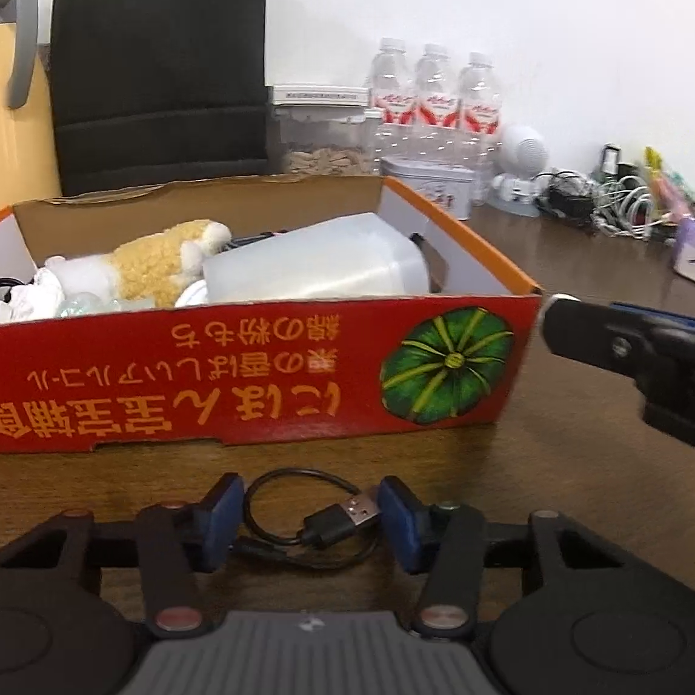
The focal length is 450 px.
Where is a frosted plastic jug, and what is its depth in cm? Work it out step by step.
Pixel: (315, 264)
Endpoints: (205, 262), (422, 253)
Apparent span = √((422 - 205)² + (262 - 253)²) = 217 px
True span ≈ 9.1 cm
Distance = focal length · true span / apparent span = 450 · 9.1 / 217 = 18.9 cm
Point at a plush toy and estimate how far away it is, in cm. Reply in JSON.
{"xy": [151, 262], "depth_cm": 21.4}
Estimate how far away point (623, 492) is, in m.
0.170
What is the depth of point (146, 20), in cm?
35.2
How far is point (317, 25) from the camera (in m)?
0.461
